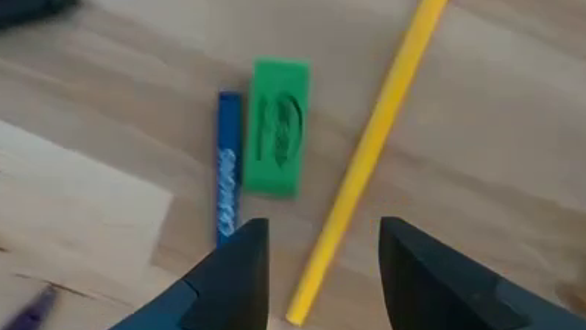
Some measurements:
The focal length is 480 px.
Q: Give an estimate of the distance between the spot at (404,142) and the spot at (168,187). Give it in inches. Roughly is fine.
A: 3 inches
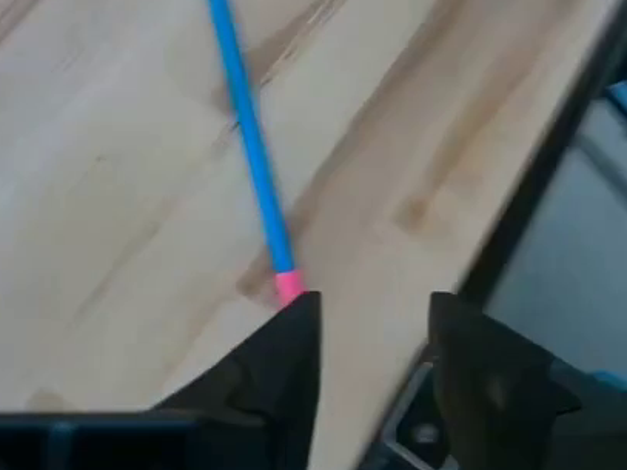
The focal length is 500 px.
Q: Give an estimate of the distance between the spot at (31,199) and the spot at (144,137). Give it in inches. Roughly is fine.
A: 2 inches
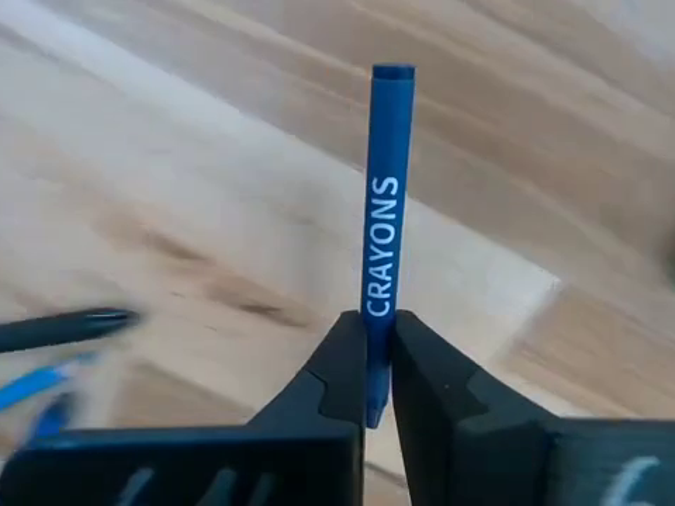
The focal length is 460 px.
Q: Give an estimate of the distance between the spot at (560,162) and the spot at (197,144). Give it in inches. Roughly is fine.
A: 4 inches
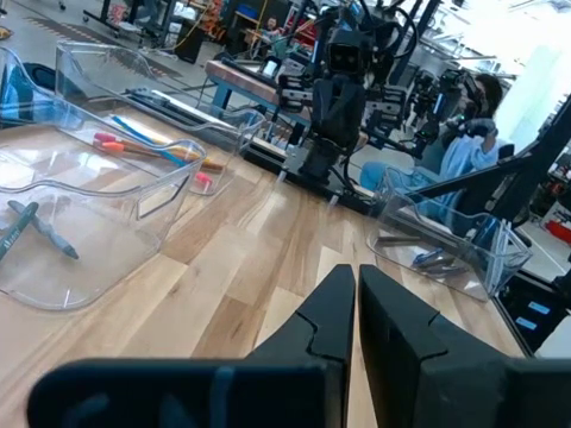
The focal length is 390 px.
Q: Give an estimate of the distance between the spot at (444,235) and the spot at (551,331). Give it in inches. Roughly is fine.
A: 13 inches
